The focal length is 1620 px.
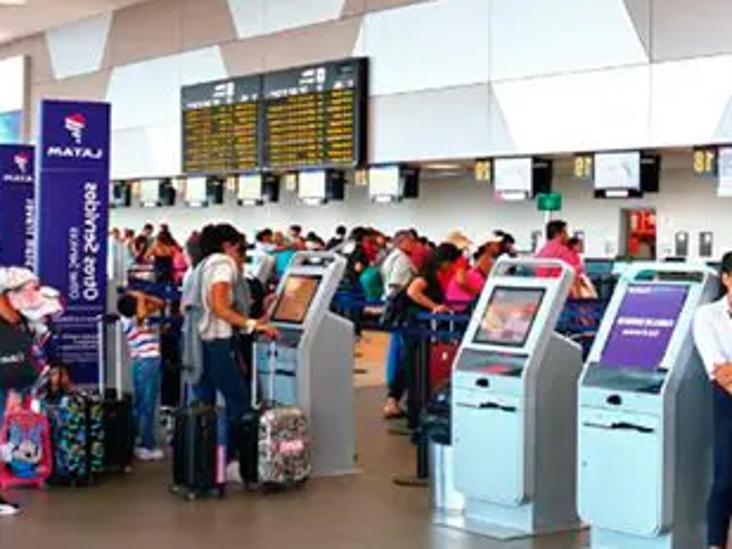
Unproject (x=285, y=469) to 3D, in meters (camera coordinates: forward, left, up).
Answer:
(10.40, 0.52, -1.26)

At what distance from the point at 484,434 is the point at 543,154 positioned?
7612 mm

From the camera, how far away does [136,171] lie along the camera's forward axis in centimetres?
2359

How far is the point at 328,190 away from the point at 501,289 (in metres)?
10.4

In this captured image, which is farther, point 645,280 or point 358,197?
point 358,197

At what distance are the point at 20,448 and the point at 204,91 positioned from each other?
11692mm

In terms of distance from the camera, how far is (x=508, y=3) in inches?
648

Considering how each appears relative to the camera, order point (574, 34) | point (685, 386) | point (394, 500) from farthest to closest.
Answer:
point (574, 34)
point (394, 500)
point (685, 386)

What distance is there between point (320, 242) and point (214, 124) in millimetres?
2139

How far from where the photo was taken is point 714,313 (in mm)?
7590

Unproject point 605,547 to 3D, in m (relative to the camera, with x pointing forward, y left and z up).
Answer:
(8.23, -1.23, -1.40)

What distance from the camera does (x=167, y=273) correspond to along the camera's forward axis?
43.2 ft

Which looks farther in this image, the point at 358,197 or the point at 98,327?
the point at 358,197

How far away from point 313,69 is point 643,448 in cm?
1213

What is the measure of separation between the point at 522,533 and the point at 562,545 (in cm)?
33

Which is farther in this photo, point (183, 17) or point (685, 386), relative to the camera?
point (183, 17)

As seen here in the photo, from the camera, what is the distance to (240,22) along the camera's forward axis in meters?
21.2

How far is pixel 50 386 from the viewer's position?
10.8 m

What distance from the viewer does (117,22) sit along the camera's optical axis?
79.9ft

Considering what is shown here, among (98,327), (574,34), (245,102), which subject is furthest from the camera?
(245,102)

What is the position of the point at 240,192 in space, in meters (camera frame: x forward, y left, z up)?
(21.01, 1.61, 1.04)

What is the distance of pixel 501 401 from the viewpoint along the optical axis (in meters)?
8.81

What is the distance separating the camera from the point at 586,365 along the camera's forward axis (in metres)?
8.24
